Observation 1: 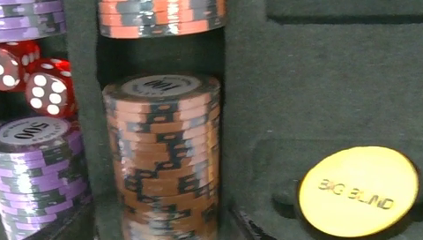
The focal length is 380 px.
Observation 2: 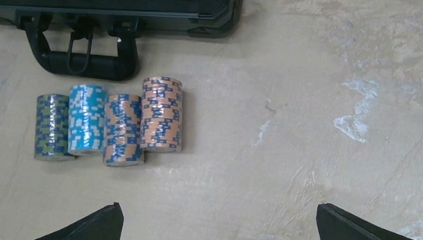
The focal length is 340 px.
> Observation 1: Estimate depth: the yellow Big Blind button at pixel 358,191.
approx. 6.5 inches
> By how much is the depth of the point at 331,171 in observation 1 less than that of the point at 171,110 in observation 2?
6.4 inches
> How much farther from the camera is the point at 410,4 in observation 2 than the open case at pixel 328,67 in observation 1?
7.4 inches
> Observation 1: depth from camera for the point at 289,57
approx. 5.0 inches
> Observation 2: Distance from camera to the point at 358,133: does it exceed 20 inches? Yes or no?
no
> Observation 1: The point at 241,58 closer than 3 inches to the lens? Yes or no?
no
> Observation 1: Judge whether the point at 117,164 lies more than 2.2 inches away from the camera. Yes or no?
yes
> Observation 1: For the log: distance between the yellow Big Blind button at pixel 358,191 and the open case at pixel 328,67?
approx. 2.6 inches
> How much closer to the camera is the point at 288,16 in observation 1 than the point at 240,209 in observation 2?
7.4 inches
